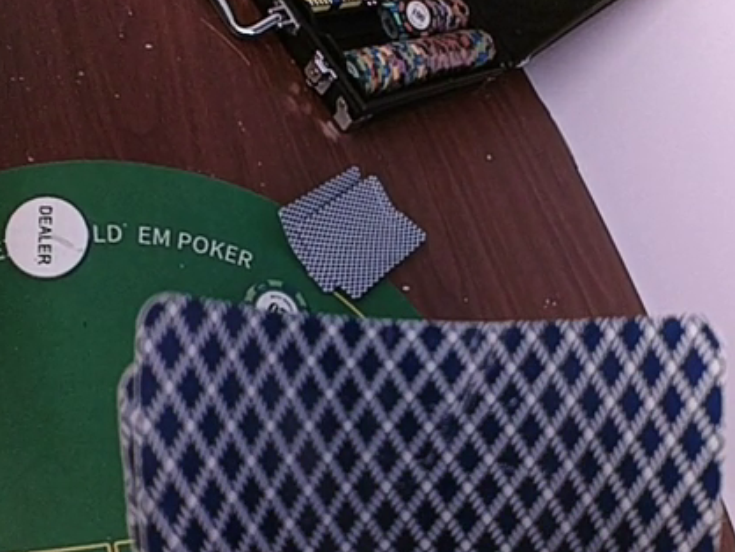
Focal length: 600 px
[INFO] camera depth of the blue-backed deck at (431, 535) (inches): 2.0
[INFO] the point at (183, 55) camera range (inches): 15.5
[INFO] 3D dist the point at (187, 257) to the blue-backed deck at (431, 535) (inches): 12.2
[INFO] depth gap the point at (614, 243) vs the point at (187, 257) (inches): 9.8
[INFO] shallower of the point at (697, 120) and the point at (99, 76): point at (99, 76)
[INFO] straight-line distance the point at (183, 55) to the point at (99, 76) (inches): 2.6
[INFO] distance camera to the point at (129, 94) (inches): 14.2
